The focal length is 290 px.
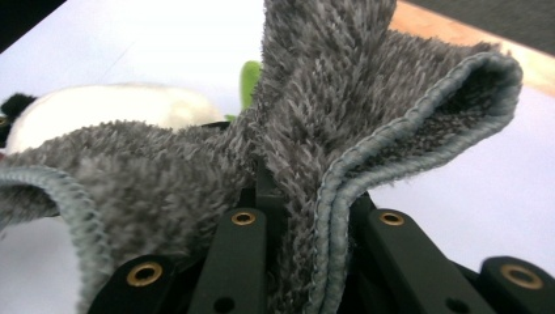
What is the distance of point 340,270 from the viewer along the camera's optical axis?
0.076 metres

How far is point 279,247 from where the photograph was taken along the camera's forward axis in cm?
8.4

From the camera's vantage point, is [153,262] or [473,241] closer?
[153,262]

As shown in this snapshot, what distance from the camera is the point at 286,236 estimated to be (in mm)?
84

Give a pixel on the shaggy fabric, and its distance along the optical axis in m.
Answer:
(327, 131), 0.087 m

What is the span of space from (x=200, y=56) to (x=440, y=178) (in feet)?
0.879

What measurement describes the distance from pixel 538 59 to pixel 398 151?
296 mm

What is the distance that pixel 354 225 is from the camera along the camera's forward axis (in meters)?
0.081

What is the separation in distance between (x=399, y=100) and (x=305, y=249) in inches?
1.97

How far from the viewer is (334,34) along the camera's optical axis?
83mm

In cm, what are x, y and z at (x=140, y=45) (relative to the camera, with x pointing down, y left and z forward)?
(-13.3, 16.2, 33.7)

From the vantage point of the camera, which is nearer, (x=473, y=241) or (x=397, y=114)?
(x=397, y=114)

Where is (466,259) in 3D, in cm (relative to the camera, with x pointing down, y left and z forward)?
(7.6, -13.9, 20.7)

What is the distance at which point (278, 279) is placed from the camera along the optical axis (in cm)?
8.3

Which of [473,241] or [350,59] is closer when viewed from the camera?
[350,59]

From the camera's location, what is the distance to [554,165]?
22.1 centimetres

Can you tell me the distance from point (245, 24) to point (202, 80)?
0.280 ft

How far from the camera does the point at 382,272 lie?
0.063 m
